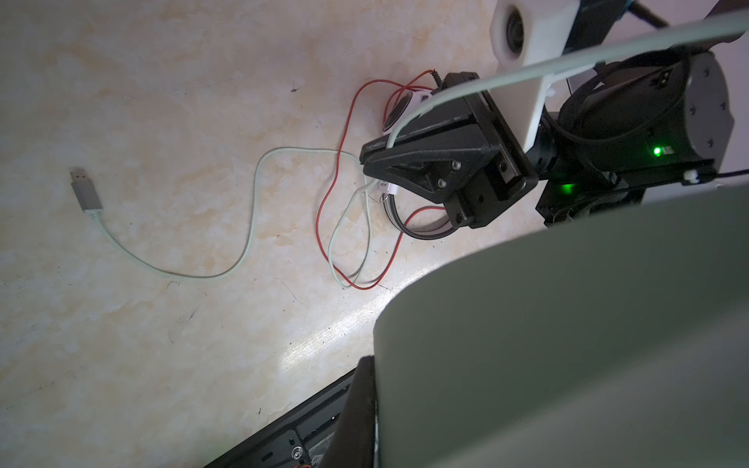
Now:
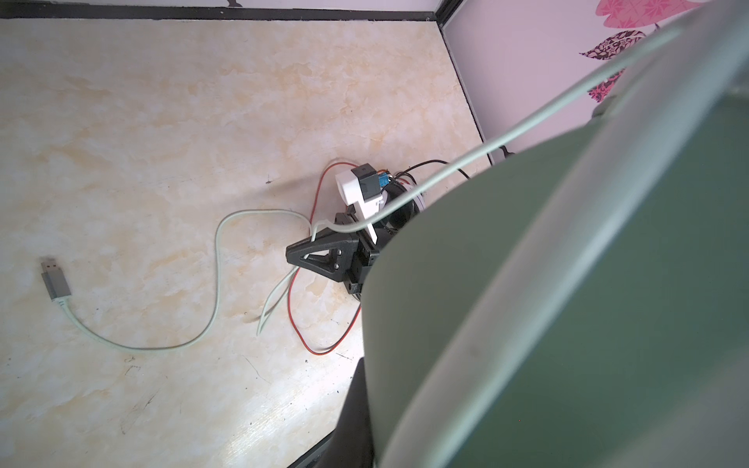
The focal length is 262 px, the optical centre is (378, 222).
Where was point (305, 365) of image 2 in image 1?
[342, 292]
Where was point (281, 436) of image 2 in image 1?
[321, 358]
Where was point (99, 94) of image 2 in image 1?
out of view
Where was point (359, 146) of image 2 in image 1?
[399, 46]
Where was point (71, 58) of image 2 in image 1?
out of view
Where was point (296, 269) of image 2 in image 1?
[329, 192]
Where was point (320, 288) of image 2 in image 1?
[356, 213]
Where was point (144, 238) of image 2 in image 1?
[167, 151]
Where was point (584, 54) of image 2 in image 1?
out of view
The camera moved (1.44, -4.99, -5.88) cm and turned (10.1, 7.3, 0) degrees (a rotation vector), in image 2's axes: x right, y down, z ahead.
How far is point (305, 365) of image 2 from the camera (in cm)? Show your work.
Same point in image 1: (342, 292)
Lens distortion: small, but non-square pixels can throw off triangulation
Estimated depth ≈ 44.0 cm
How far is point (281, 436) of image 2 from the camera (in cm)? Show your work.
Same point in image 1: (321, 358)
Lens distortion: small, but non-square pixels can throw off triangulation
Estimated depth ≈ 40.8 cm
